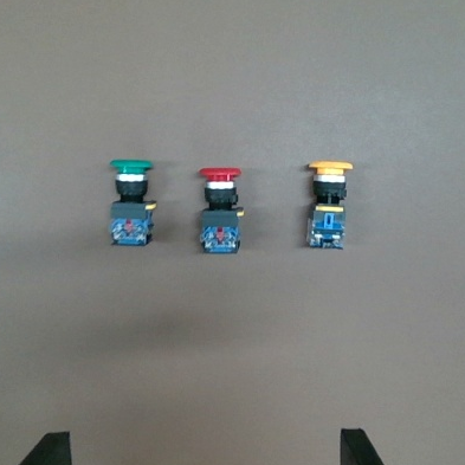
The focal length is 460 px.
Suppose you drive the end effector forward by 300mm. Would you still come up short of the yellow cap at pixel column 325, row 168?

nope

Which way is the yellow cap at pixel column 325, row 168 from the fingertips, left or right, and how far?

right by 94mm

